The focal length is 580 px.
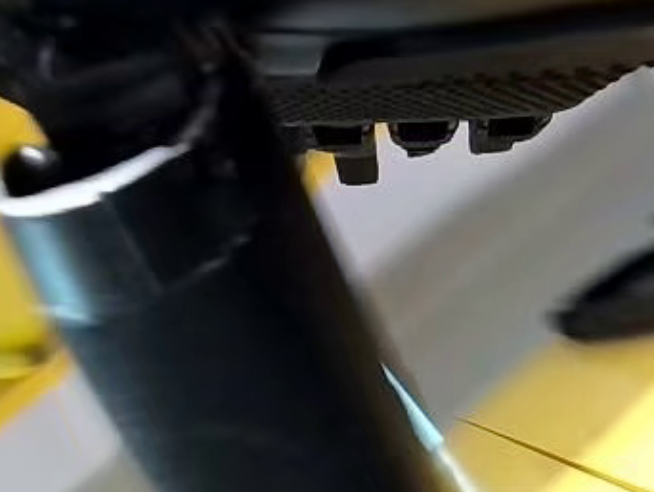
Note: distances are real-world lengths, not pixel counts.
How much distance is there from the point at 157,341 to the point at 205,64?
0.030m

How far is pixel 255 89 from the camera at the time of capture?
0.062 m

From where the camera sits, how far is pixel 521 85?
0.232 ft

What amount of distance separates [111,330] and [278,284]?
19 millimetres

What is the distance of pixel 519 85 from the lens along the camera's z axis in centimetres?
7.1

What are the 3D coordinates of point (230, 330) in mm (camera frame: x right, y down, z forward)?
(-11, 10, 67)

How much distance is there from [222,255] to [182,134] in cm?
1.4

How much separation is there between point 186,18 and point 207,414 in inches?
1.73

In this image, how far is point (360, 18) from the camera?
5.8cm

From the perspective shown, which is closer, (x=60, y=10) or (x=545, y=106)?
(x=60, y=10)

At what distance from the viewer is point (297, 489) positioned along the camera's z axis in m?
0.075

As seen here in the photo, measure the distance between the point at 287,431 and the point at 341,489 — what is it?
0.040 feet

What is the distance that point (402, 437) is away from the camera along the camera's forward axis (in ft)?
0.263

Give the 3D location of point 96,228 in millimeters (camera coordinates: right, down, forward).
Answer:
(-23, -2, 60)

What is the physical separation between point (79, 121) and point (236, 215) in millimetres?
18

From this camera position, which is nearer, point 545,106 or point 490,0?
point 490,0

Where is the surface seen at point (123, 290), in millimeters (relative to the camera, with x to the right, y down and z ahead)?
(-22, 5, 63)

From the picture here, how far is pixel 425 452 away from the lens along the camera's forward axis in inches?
3.33

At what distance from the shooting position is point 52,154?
6.2cm

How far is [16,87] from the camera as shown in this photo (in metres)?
0.059
